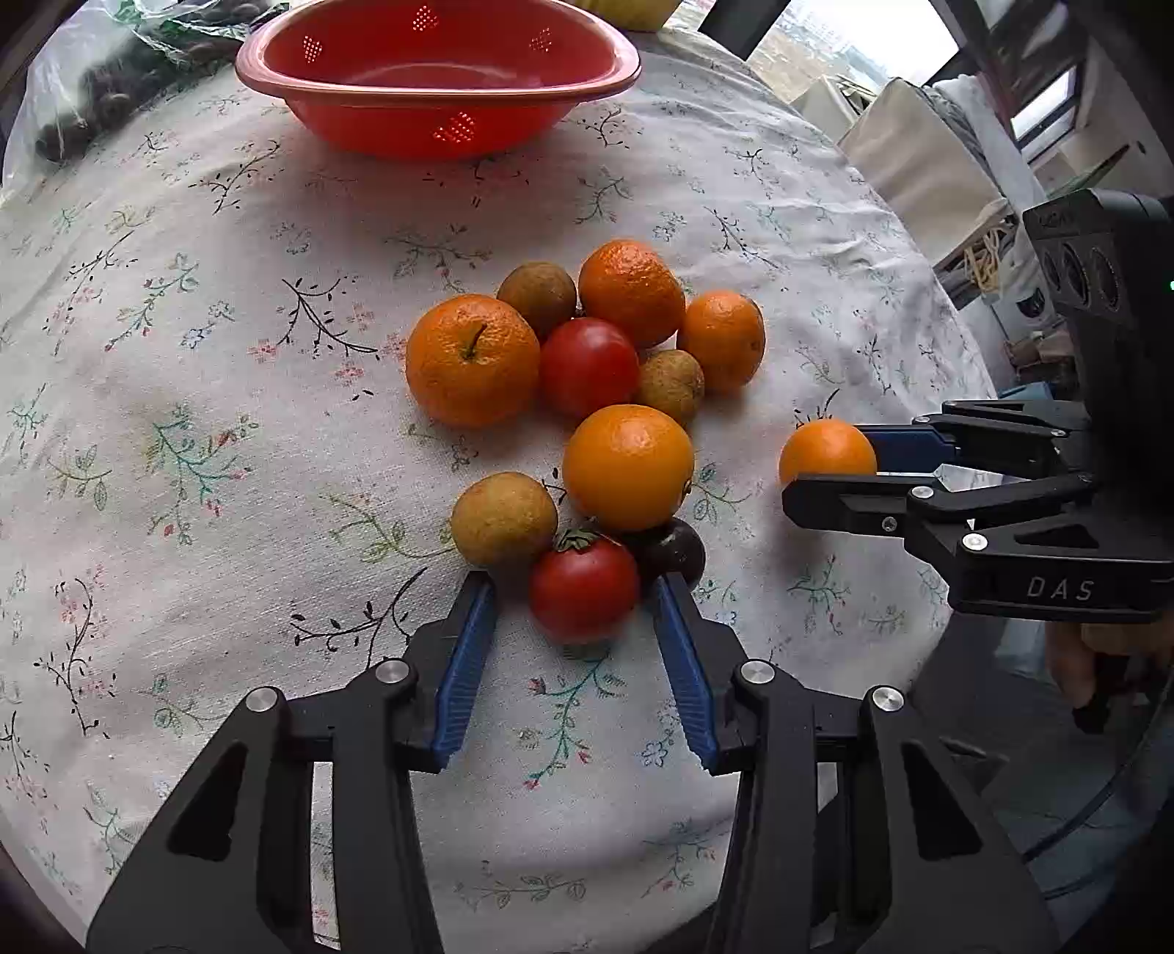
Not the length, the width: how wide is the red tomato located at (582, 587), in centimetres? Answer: 3.1
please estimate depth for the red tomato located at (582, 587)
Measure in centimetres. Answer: 11.0
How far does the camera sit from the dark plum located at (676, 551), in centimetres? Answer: 12.7
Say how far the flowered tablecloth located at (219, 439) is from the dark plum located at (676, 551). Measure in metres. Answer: 0.143
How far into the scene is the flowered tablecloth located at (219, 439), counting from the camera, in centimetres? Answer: 10.7
